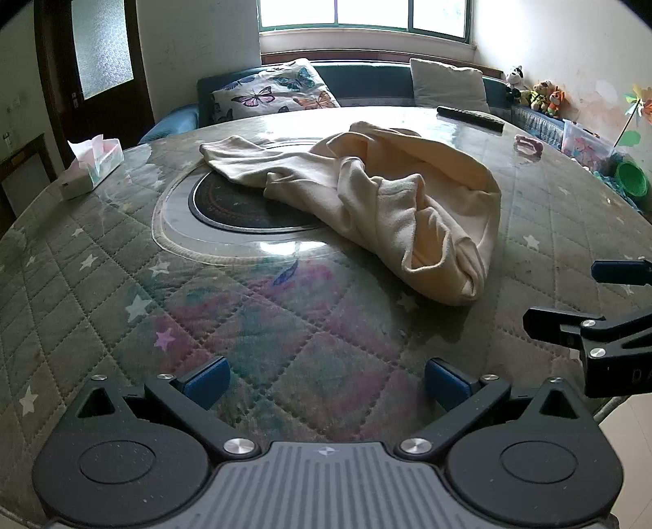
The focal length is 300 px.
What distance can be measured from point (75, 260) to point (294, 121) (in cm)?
46.2

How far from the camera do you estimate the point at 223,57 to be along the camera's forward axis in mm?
1461

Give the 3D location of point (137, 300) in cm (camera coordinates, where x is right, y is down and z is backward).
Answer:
(-15.1, 1.1, -20.7)

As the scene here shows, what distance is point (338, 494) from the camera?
0.158 ft

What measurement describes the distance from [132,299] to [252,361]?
0.123 meters

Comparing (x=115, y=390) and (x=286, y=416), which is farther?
(x=286, y=416)

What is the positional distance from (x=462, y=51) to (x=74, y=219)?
3.358m

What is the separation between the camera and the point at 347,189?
0.246m

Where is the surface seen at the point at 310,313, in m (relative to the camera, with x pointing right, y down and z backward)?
(-0.012, 0.017, -0.197)

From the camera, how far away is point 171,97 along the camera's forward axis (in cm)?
152.9

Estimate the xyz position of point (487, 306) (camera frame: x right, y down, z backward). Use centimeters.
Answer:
(11.4, 1.4, -19.6)

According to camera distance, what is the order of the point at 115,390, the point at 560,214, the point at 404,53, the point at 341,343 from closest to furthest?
the point at 115,390 < the point at 341,343 < the point at 560,214 < the point at 404,53

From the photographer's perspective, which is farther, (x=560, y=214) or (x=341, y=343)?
(x=560, y=214)

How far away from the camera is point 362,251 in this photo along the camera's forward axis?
239 mm

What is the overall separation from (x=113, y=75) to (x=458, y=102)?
2590 millimetres

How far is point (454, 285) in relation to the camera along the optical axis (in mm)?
170

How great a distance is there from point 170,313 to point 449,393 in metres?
0.186

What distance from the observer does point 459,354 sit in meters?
0.171

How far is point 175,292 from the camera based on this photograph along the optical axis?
0.212 meters

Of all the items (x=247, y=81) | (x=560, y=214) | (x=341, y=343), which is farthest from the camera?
(x=247, y=81)

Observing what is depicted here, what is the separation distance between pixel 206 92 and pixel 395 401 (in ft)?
6.444

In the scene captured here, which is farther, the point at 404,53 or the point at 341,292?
the point at 404,53

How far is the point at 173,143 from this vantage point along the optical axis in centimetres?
50.5
